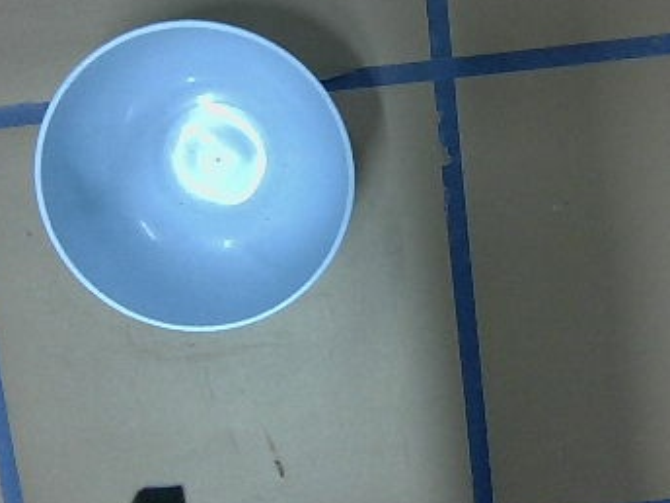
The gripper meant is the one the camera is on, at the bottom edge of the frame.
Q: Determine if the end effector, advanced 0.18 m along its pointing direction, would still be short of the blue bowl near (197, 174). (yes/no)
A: Yes
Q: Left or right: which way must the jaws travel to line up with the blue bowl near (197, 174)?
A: Left
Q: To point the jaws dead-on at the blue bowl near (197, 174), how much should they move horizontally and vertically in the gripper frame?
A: 0.106 m to the left; 0.027 m up
